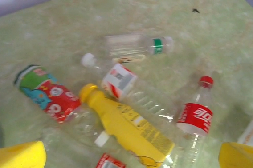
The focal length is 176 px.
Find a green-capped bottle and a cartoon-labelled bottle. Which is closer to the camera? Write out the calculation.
Green-capped bottle: pixel (138, 45), depth ~ 39.8 cm
Cartoon-labelled bottle: pixel (47, 94), depth ~ 31.9 cm
Comparison: 31.9 < 39.8
Closer to the camera: cartoon-labelled bottle
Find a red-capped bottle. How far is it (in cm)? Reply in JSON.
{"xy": [194, 118], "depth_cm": 33.8}
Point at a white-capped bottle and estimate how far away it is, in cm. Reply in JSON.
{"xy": [120, 82], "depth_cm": 34.8}
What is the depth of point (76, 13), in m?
0.477
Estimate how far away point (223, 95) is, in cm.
42.9
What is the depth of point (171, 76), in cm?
43.4
